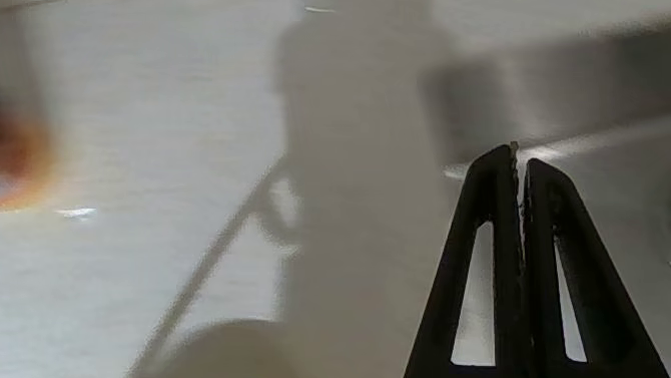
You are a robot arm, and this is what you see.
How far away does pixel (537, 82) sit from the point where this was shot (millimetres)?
418mm

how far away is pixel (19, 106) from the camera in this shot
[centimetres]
41cm

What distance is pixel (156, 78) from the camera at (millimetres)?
406mm

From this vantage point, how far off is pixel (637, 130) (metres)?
0.58m

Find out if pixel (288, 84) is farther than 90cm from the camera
no

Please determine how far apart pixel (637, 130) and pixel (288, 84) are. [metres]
0.36m

